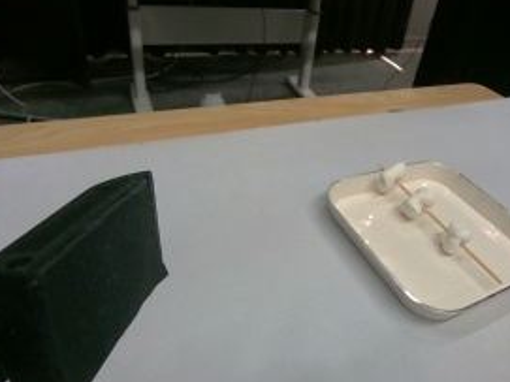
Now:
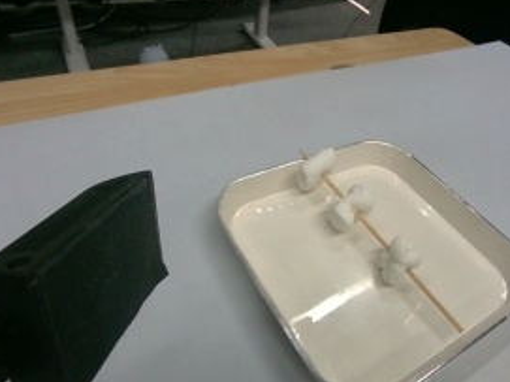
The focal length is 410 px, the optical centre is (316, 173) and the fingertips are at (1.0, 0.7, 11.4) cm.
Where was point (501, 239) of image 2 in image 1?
out of view
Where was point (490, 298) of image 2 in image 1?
out of view
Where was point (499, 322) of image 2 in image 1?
out of view
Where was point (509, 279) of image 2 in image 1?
out of view
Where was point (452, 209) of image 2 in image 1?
[490, 210]
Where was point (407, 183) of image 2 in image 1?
[455, 193]
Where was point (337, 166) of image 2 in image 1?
[405, 177]
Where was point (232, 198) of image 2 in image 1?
[336, 192]
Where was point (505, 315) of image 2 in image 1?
out of view
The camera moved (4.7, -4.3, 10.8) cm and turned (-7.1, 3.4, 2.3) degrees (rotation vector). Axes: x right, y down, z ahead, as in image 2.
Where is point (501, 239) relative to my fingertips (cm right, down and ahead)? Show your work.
In image 1: out of view, so can't triangulate
Depth by eye: about 25.3 cm
Right of the camera = (x - centre x) * depth / focal length = (501 - 316) * 25.3 / 410 = 11.4 cm
Down from the camera = (y - centre y) * depth / focal length = (239 - 173) * 25.3 / 410 = 4.1 cm
From the fingertips = (right, down, depth) - fingertips = (11.4, 4.1, 25.3) - (1.0, 0.7, 11.4) = (10.4, 3.4, 13.9) cm
Between the fingers? no
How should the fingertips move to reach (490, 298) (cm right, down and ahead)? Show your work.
In image 1: out of view, so can't triangulate
Depth by eye: about 23.7 cm
Right of the camera = (x - centre x) * depth / focal length = (490 - 316) * 23.7 / 410 = 10.1 cm
Down from the camera = (y - centre y) * depth / focal length = (298 - 173) * 23.7 / 410 = 7.2 cm
From the fingertips = (right, down, depth) - fingertips = (10.1, 7.2, 23.7) - (1.0, 0.7, 11.4) = (9.1, 6.5, 12.3) cm
Between the fingers? no
